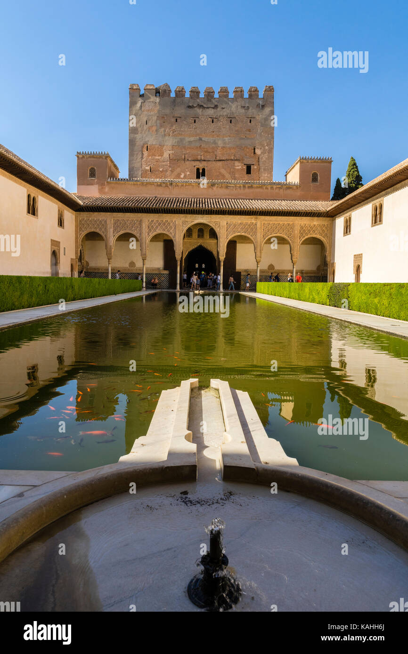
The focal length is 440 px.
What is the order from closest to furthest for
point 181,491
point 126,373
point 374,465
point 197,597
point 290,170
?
point 197,597, point 181,491, point 374,465, point 126,373, point 290,170

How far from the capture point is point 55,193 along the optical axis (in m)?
22.0

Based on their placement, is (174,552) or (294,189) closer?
(174,552)

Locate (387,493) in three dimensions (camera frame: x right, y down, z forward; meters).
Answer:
(0.88, 0.80, 2.09)

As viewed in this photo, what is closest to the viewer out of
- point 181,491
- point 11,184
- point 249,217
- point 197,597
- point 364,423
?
point 197,597

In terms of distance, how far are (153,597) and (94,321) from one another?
28.9 ft

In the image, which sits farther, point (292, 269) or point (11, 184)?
point (292, 269)

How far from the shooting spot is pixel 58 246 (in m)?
23.5

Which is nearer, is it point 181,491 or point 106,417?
point 181,491

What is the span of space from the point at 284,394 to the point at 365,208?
19.7 meters

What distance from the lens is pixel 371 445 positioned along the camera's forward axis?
291 cm

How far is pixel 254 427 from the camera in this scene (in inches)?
118

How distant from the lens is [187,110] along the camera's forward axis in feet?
125

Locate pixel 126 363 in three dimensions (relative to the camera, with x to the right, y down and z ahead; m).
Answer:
(-0.95, 0.44, 5.32)

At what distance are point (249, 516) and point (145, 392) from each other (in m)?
2.28

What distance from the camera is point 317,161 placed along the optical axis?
32.2 metres

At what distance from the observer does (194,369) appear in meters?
5.09

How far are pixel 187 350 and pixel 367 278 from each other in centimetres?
1706

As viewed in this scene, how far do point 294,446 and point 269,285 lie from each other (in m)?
23.3

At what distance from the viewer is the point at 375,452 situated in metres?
2.79

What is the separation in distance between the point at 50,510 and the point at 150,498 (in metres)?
0.47

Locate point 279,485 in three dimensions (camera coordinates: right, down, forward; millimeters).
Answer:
(380, 799, 2195)

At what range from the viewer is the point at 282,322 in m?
10.6
